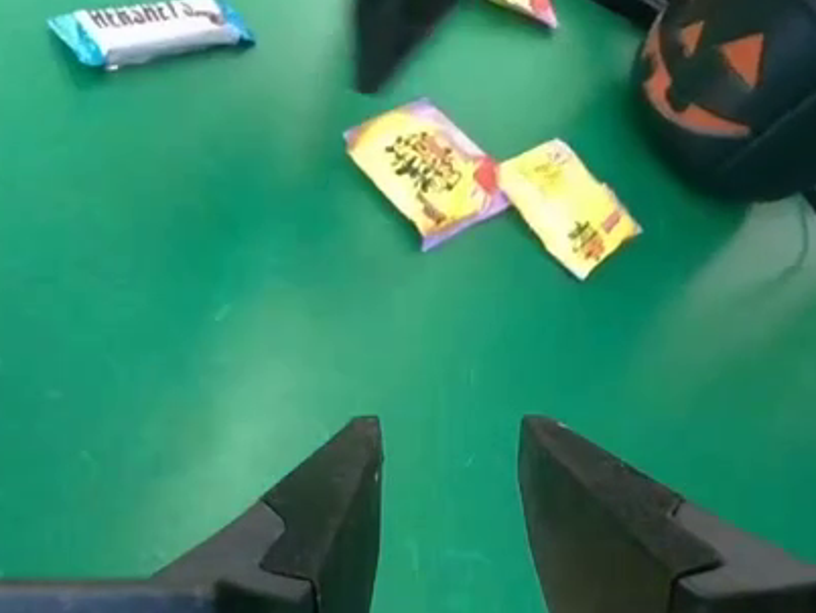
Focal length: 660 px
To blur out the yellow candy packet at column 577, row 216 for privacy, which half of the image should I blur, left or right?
right

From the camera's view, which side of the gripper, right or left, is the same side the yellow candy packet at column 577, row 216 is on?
right

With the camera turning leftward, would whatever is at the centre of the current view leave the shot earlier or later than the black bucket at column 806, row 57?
later

